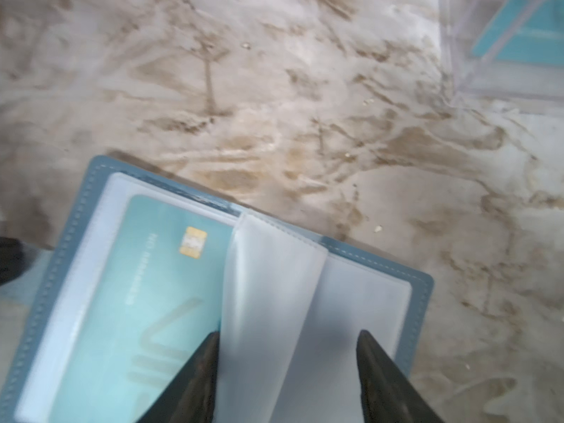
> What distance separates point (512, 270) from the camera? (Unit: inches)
Estimated at 4.5 inches.
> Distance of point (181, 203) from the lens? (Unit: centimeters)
Somewhere near 10.1 centimeters.
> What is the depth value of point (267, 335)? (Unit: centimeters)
Somewhere near 9.7 centimeters.
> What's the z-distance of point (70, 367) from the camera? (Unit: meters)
Estimated at 0.094 meters.
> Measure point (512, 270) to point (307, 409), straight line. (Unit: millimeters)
I'd say 117 millimeters.
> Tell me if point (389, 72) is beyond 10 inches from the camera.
no
